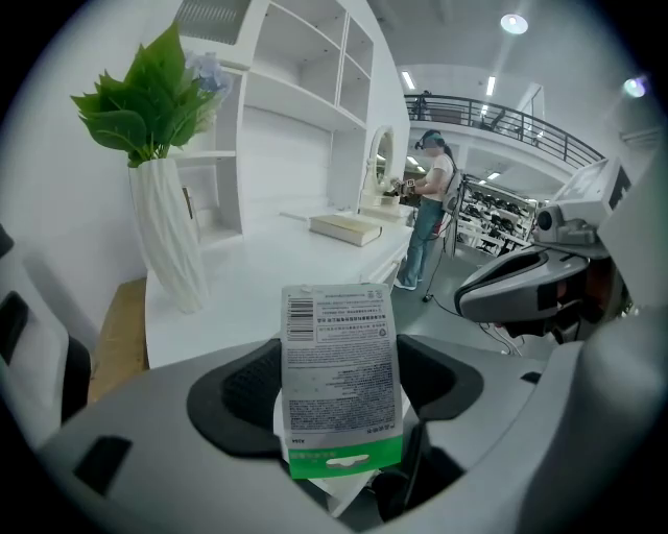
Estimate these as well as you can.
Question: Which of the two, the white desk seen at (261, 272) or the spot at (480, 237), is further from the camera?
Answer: spot at (480, 237)

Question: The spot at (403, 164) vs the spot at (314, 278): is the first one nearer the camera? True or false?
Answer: false

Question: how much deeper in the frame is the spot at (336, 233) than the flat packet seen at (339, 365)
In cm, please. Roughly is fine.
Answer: 41

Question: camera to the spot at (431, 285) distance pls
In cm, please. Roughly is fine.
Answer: 175

